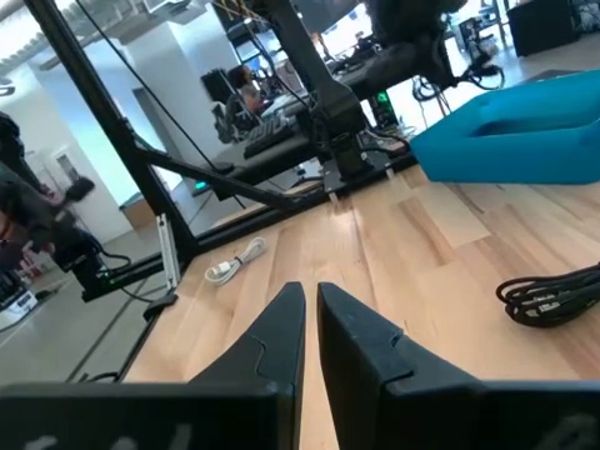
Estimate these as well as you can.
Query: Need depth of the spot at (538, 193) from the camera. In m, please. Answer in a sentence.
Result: Judging by eye, the spot at (538, 193) is 0.46 meters from the camera.
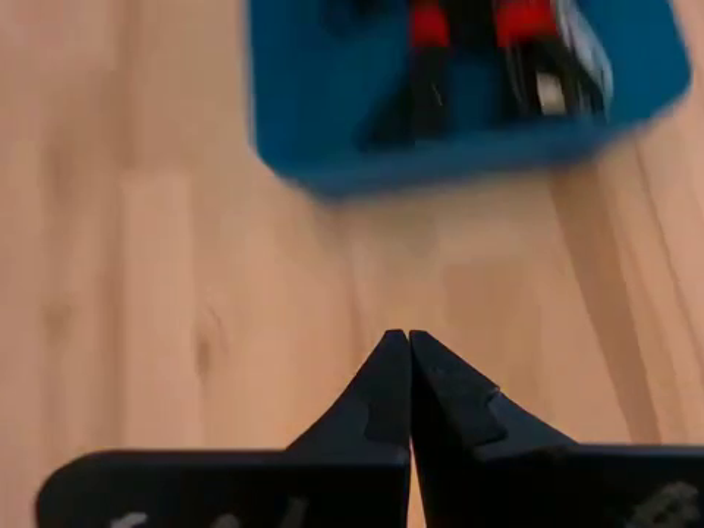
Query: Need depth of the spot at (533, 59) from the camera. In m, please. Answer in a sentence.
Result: Judging by eye, the spot at (533, 59) is 0.24 meters from the camera.
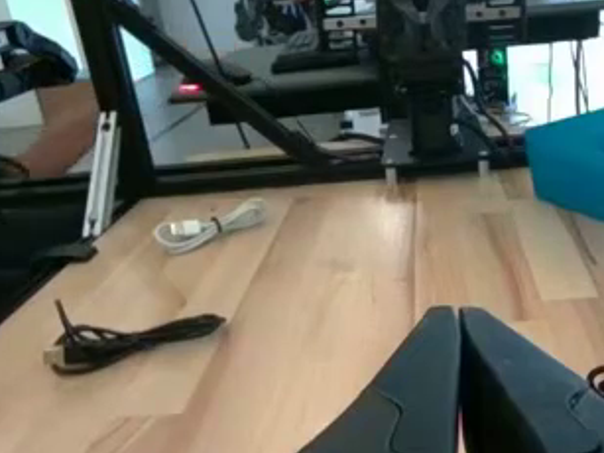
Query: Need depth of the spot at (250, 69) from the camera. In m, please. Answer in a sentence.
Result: Judging by eye, the spot at (250, 69) is 1.17 meters from the camera.
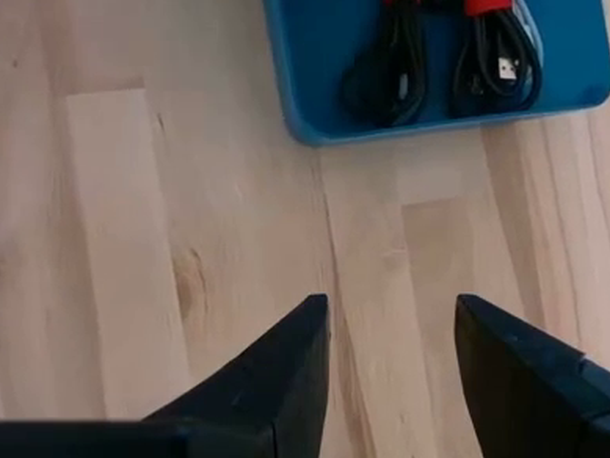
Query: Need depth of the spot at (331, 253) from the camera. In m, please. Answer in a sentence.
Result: Judging by eye, the spot at (331, 253) is 0.30 meters from the camera.
